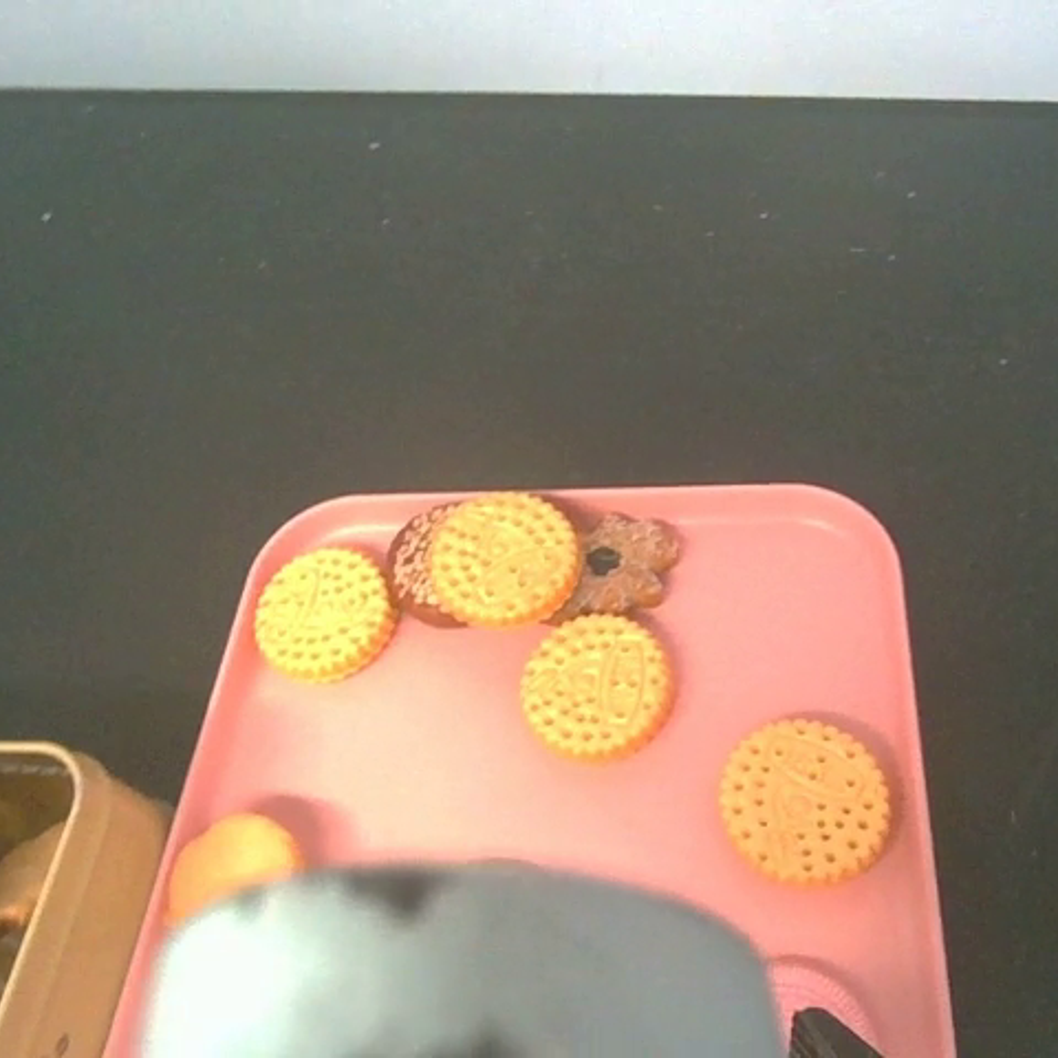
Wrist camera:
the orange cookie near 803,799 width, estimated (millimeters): 46
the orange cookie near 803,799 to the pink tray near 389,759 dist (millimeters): 127
